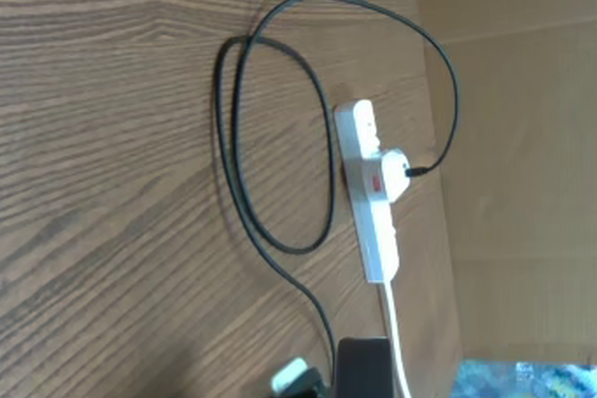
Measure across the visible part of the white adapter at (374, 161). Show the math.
Actual size ≈ 20.2 cm
Edges: (363, 100), (396, 270)
Apparent size = √((396 - 363)² + (270 - 100)²) = 173 px
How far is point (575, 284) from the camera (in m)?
0.992
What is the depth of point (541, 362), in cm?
106.9
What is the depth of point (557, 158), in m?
0.924
